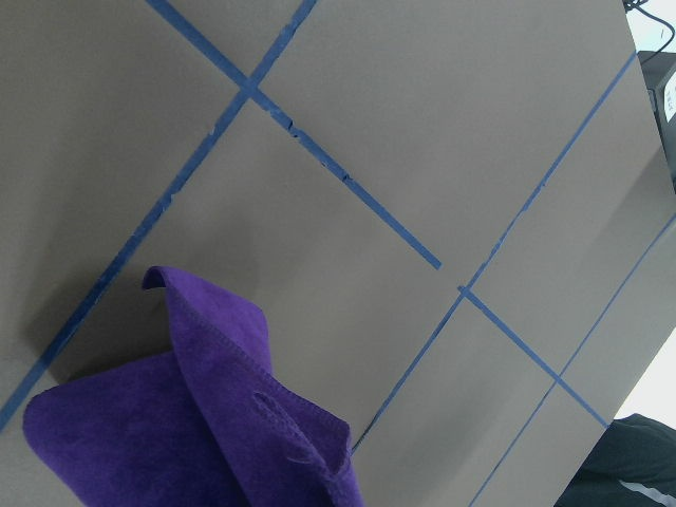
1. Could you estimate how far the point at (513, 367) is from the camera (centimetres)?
80.3 cm.
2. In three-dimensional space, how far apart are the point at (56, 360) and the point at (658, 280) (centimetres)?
106.8 cm.
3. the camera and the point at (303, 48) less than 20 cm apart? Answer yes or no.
No.
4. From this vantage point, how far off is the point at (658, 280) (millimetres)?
998 mm.
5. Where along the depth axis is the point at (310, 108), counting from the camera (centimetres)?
42.5 cm.
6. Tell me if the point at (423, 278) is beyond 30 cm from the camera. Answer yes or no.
Yes.
